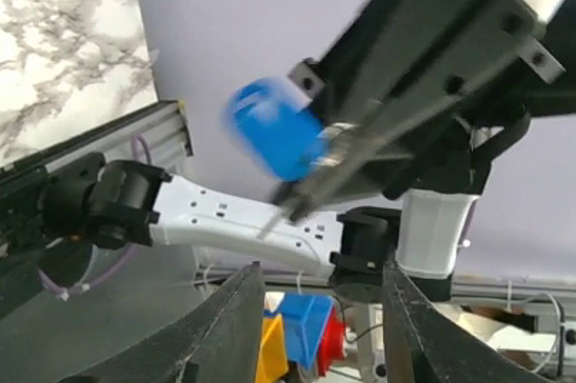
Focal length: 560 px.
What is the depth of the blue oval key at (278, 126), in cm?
18.4
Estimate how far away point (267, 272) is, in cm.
93.6
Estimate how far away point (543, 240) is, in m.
0.824
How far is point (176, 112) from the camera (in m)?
0.878
